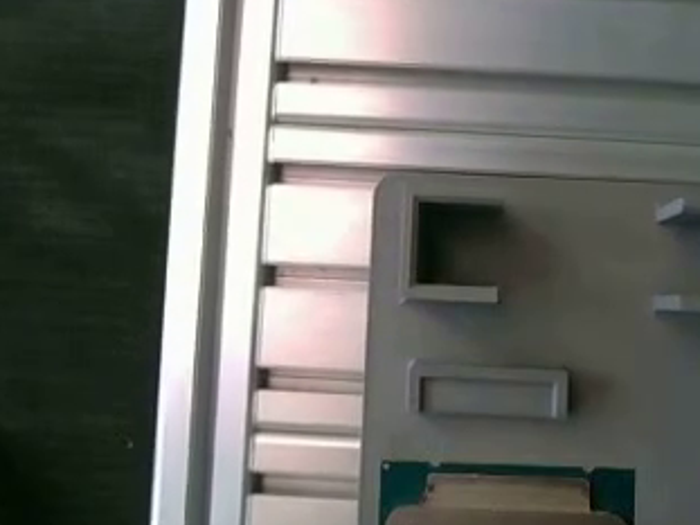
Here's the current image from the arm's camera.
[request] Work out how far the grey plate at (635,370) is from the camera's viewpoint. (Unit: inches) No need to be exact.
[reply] Around 13 in.
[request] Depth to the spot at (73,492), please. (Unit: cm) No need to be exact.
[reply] Around 124 cm.
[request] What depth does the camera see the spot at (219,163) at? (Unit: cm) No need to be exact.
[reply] Around 36 cm.
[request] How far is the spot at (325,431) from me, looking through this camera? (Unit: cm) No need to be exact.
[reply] Around 35 cm.
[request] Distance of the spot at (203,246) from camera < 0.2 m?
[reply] No.
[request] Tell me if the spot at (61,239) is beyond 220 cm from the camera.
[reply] No.
